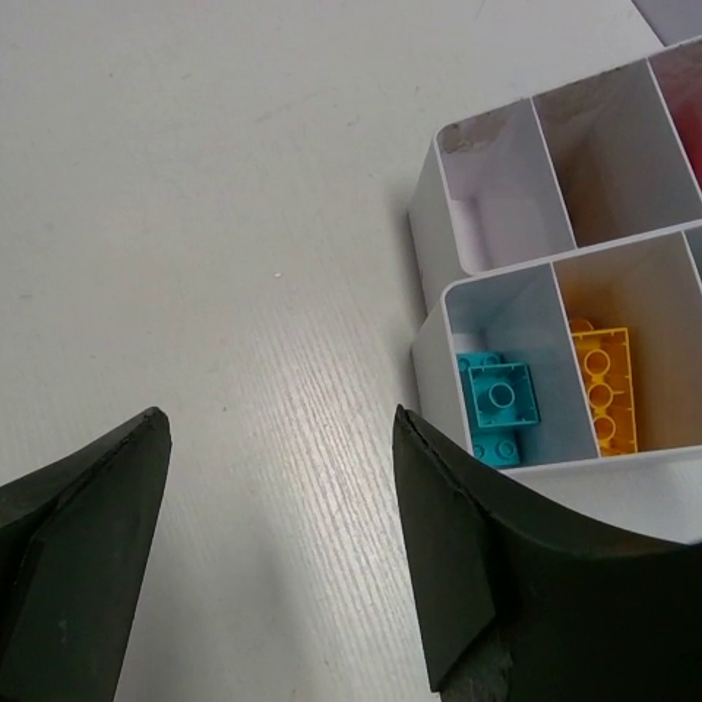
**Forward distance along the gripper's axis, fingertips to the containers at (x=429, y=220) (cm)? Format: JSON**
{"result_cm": 18.9}

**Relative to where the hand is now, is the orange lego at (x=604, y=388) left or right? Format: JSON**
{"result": "right"}

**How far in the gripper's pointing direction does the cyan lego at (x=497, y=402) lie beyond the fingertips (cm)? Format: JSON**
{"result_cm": 8.9}

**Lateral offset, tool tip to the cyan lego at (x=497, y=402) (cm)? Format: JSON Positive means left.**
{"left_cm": -10.6}

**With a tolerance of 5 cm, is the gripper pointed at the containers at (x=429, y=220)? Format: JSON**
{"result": false}

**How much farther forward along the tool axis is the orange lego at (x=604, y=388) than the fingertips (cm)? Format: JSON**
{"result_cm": 8.4}

